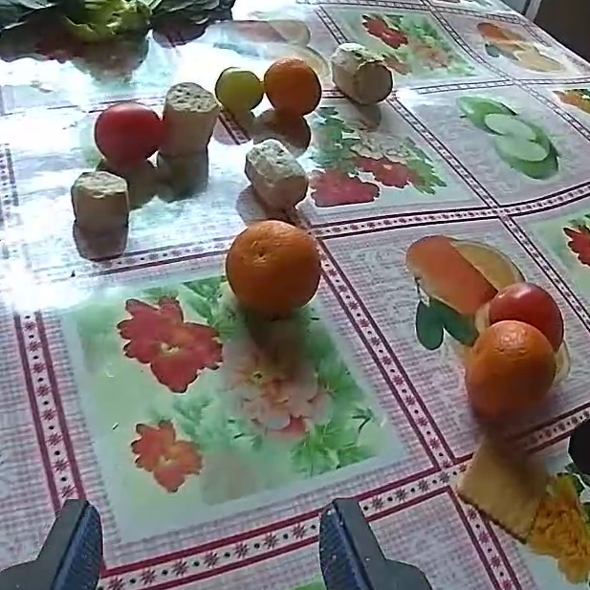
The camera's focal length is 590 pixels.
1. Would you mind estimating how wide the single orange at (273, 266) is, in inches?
Maybe 1.4 in.
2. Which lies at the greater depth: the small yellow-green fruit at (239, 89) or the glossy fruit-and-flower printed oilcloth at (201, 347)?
the small yellow-green fruit
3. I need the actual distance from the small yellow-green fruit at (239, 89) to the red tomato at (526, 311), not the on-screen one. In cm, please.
Roughly 19.3 cm.
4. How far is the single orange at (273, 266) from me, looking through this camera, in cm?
Somewhere near 20.5 cm.
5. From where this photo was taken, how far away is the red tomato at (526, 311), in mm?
208 mm from the camera.
